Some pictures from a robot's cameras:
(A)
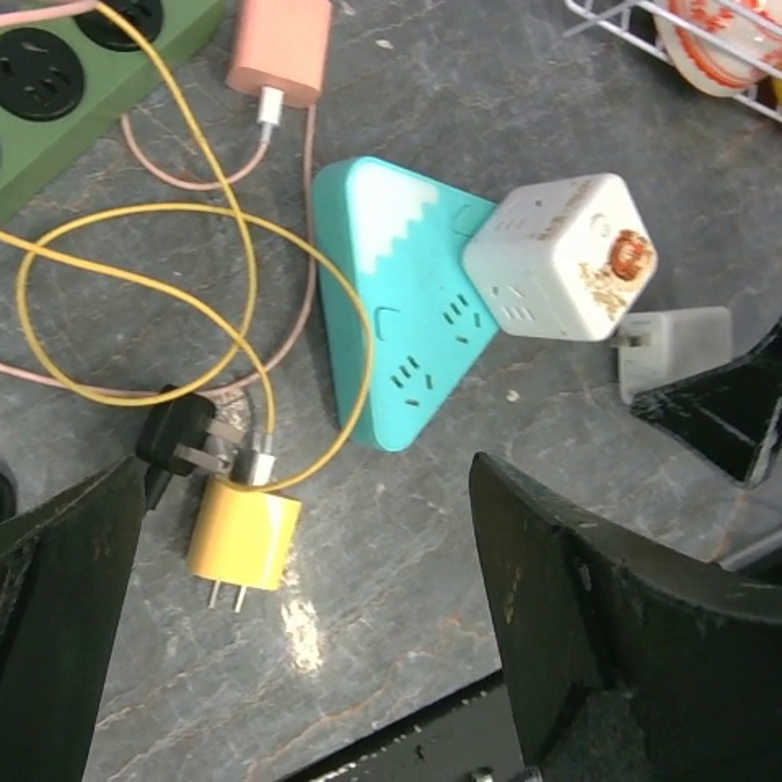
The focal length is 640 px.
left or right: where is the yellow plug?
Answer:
left
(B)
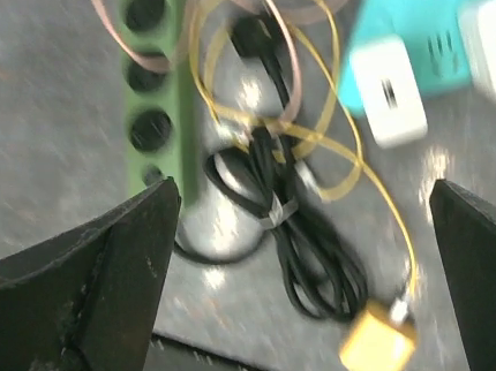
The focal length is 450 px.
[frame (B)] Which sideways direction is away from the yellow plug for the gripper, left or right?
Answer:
left
